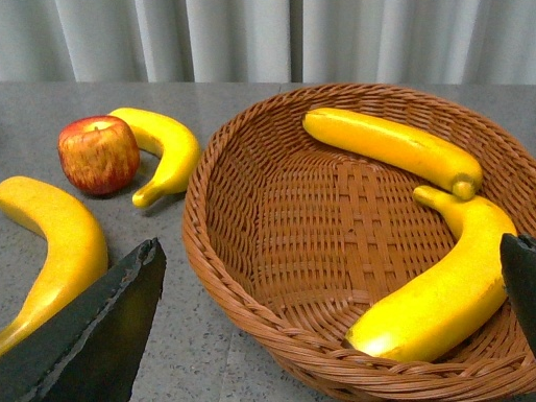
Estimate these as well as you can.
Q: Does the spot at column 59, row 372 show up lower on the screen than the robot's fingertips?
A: Yes.
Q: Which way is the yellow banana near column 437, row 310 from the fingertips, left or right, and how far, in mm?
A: Right: 72 millimeters.
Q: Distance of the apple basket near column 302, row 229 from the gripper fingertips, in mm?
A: 232 millimeters.
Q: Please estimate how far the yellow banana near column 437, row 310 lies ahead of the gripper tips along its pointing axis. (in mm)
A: 73 millimeters.
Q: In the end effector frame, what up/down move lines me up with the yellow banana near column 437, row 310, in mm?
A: Down: 110 millimeters.
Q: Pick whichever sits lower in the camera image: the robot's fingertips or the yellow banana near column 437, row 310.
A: The yellow banana near column 437, row 310.
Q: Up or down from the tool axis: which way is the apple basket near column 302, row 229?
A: Down.
